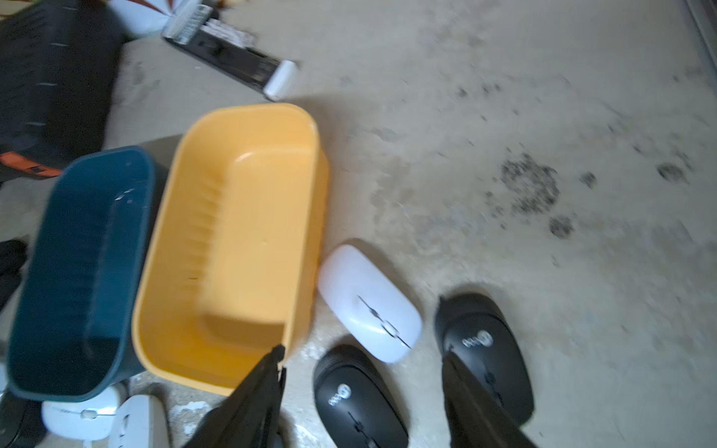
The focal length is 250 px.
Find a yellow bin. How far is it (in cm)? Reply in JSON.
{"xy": [225, 296], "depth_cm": 28.5}
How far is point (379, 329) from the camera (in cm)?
22.2
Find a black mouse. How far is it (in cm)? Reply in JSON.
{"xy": [357, 408], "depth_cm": 20.8}
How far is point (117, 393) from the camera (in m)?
0.28
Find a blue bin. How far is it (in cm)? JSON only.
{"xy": [71, 352], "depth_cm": 30.5}
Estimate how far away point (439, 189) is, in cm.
25.7
